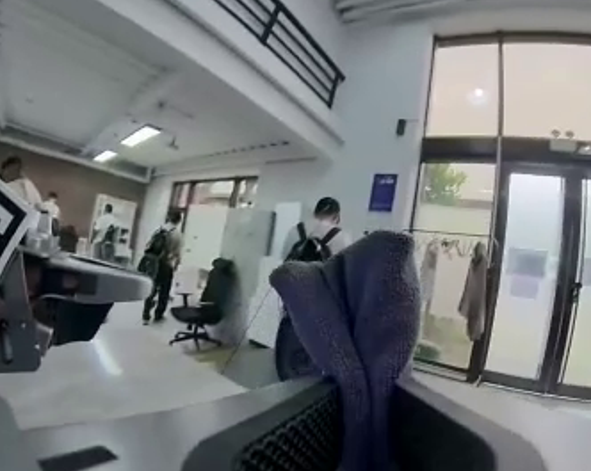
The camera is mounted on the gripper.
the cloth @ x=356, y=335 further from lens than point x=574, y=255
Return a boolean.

false

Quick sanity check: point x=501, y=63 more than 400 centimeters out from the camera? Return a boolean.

false

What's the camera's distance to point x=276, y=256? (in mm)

3205 millimeters

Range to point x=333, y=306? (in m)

0.095 meters

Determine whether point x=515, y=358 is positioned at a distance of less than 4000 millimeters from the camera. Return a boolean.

true

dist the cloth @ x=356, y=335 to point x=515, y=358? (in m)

2.996 meters

